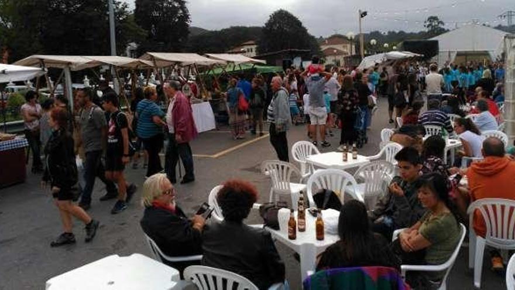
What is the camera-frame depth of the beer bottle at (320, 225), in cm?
371.9
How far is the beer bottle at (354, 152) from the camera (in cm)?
675.2
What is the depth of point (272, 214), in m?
4.004
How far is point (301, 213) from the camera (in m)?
3.939
